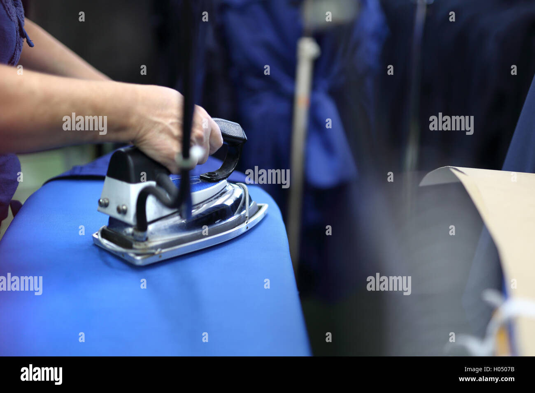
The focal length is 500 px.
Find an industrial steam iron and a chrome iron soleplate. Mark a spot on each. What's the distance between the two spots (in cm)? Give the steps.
Industrial steam iron: pixel (165, 208), depth ≈ 58.8 cm
Chrome iron soleplate: pixel (184, 246), depth ≈ 58.5 cm
Difference in the image plane ≈ 5.0 cm
Depth difference = 58.8 − 58.5 = 0.3 cm
Straight-line distance = √(difference in the image plane² + depth difference²) = √(5.0² + 0.3²) = 5.0 cm
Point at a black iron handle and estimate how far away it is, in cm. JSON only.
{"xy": [152, 168], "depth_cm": 57.1}
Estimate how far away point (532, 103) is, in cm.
67.7
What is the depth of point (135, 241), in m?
0.567
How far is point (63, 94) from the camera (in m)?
0.517
